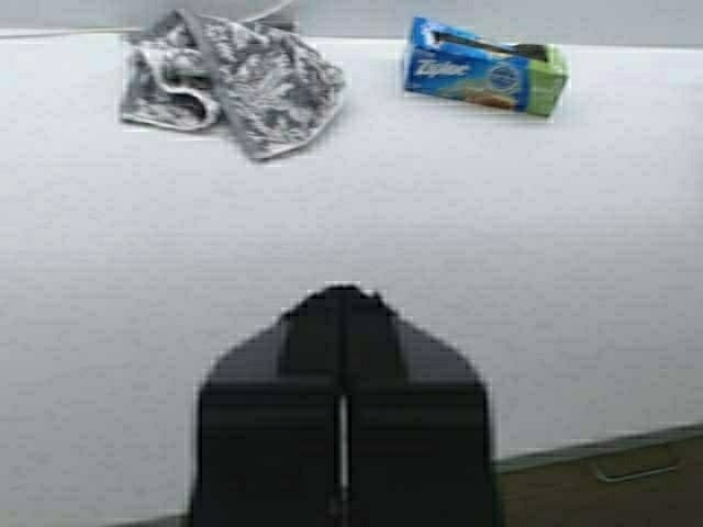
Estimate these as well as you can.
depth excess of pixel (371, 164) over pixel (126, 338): 18.4 centimeters
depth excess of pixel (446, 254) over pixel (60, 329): 12.9 centimeters
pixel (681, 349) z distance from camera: 67.0 centimeters
